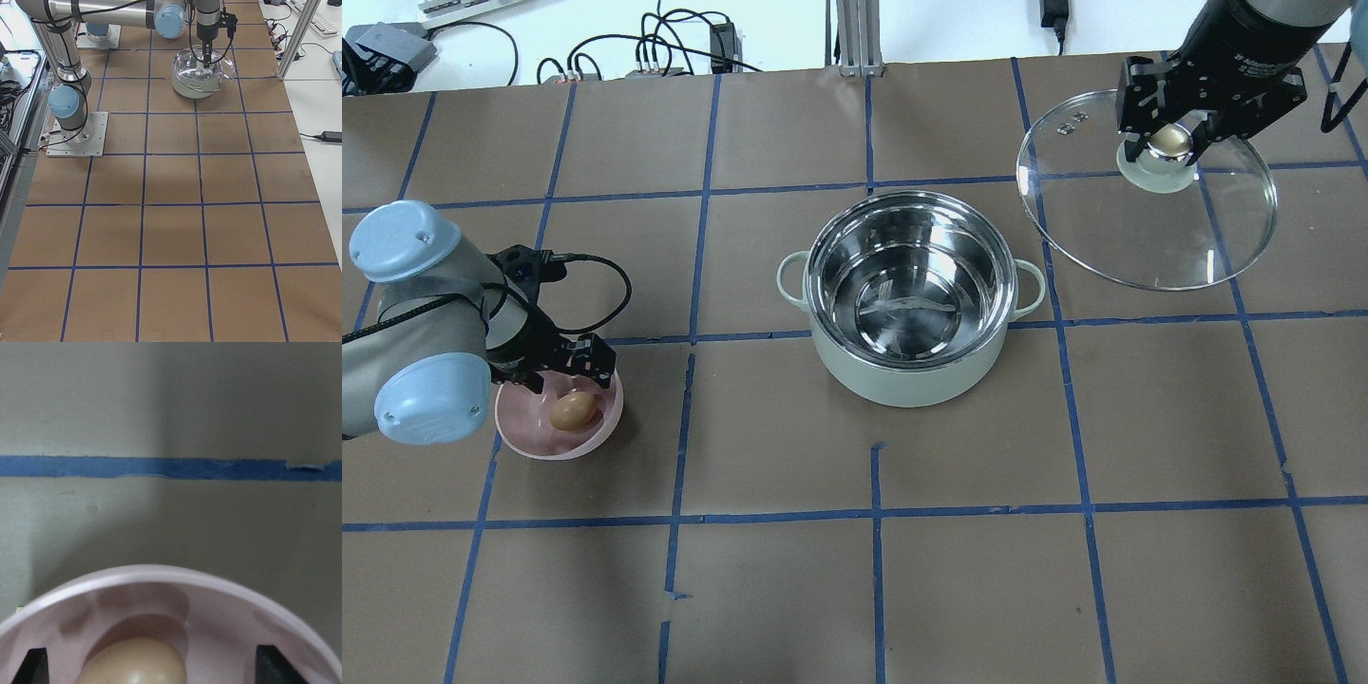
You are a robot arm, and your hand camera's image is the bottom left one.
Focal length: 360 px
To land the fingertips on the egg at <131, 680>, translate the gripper 8 mm to the left, 3 mm down and 13 mm back.
